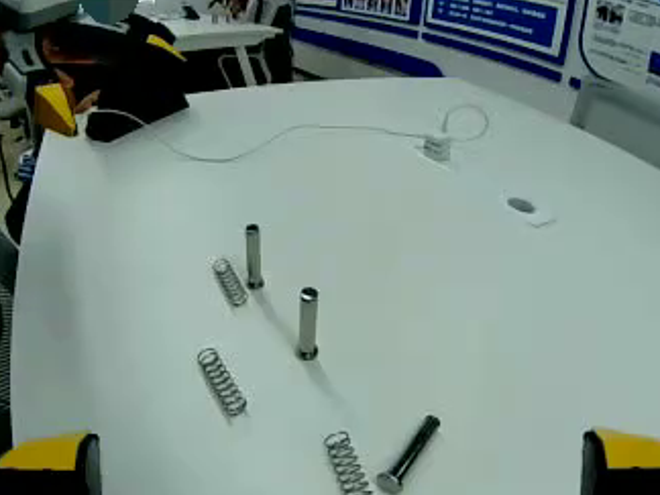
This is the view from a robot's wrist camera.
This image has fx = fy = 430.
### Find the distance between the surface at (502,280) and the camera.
0.397 meters.

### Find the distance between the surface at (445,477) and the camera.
0.227 meters.

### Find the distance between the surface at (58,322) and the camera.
0.306 meters.

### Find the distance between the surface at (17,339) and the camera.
0.284 meters.

